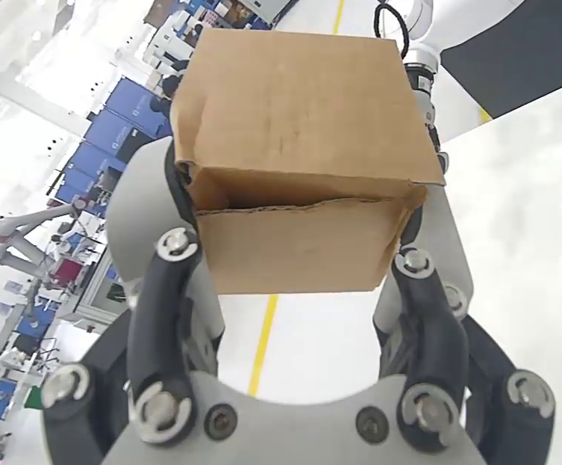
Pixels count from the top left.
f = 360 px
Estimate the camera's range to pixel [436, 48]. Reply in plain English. 1.6 feet.
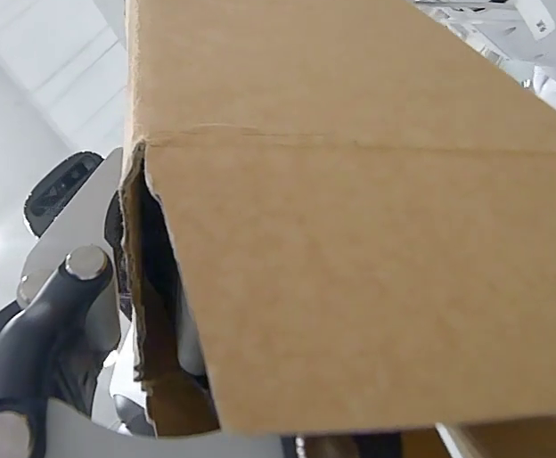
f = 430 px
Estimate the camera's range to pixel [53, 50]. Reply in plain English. 13.4 feet.
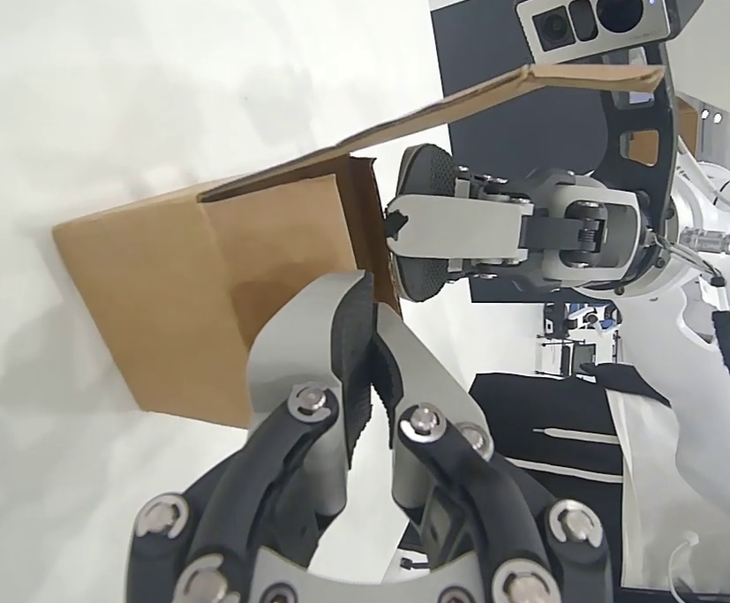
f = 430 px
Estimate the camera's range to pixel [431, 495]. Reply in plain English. 0.3 feet.
